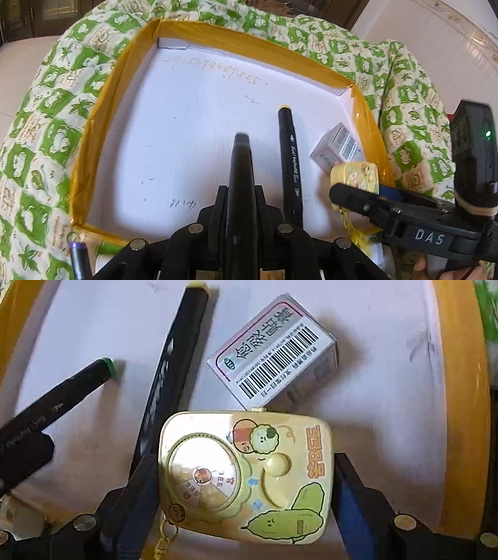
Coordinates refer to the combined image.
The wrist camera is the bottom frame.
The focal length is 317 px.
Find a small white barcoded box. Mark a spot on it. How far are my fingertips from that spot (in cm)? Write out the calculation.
Where the fingertips would meet: at (244, 468), depth ≈ 12.9 cm
Small white barcoded box: at (273, 351), depth ≈ 13.0 cm
Forward = object depth - fingertip depth = 13.0 - 12.9 = 0.1 cm
Right of the fingertips ≈ 1.2 cm
Down from the fingertips ≈ -4.9 cm
Straight-line distance = √(forward² + right² + down²) = √(0.1² + 1.2² + (-4.9)²) = 5.0 cm
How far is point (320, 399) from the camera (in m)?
0.149
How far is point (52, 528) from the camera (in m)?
0.174
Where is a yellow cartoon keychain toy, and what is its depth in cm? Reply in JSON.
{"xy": [246, 475], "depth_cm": 10.0}
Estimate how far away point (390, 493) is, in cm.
12.4
